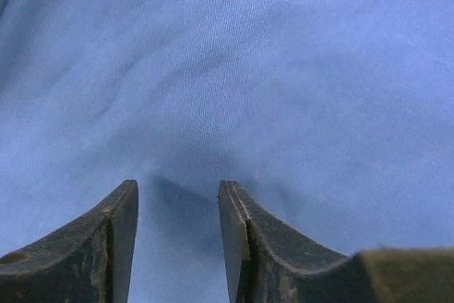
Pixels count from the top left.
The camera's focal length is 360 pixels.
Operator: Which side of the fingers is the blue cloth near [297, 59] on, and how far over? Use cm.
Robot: 4.8 centimeters right.
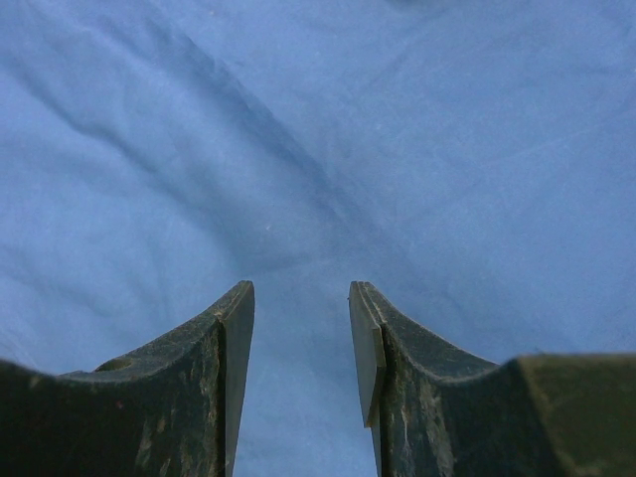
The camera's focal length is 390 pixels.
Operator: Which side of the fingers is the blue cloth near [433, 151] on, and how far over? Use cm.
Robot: 7.9 centimeters right.
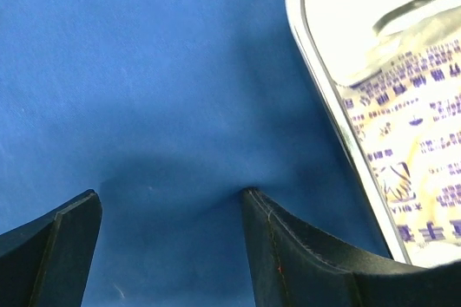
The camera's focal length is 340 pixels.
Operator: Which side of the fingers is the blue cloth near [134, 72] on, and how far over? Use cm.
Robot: 1.5 centimeters left.
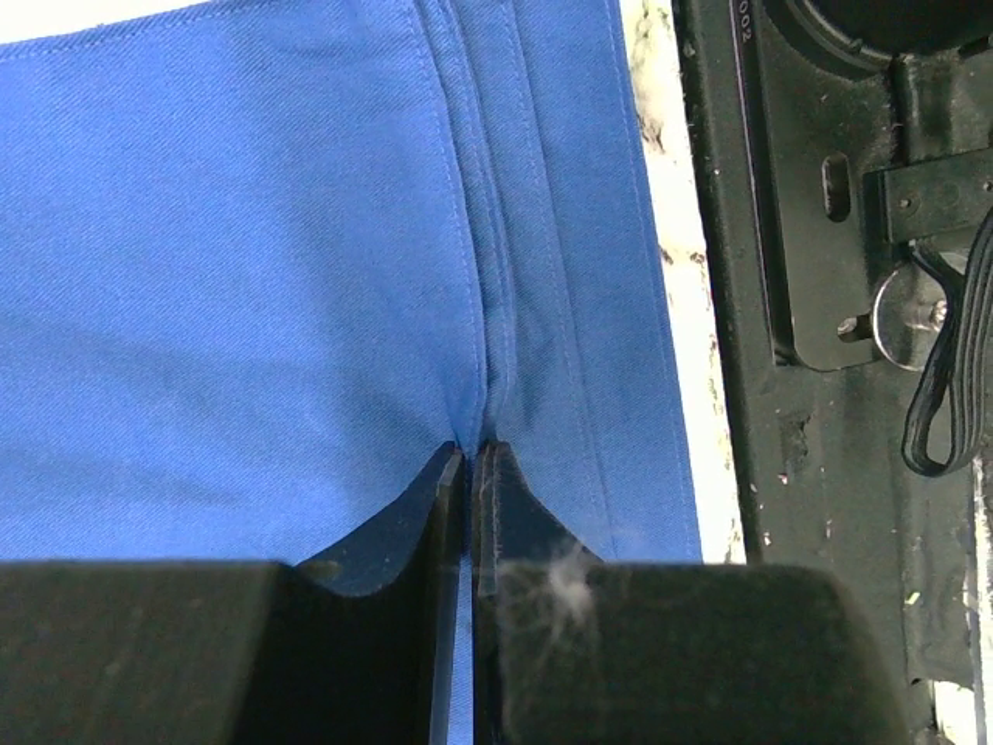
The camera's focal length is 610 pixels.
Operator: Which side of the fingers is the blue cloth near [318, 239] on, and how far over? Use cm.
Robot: 3.4 centimeters left.
